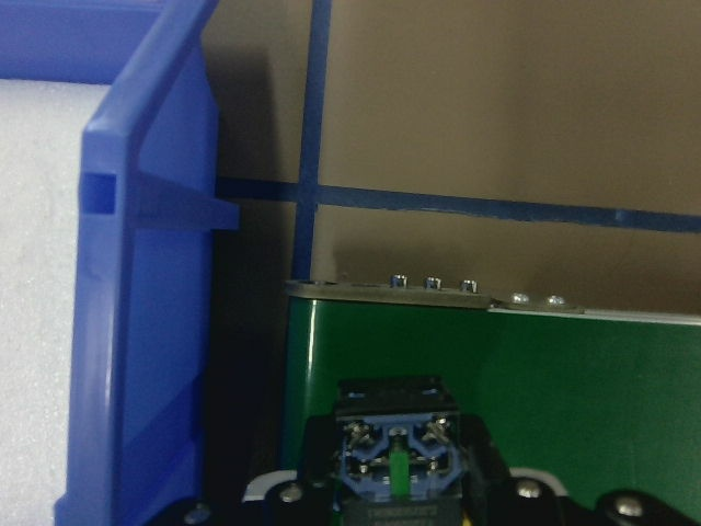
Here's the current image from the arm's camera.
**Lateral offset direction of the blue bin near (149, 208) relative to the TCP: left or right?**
Left

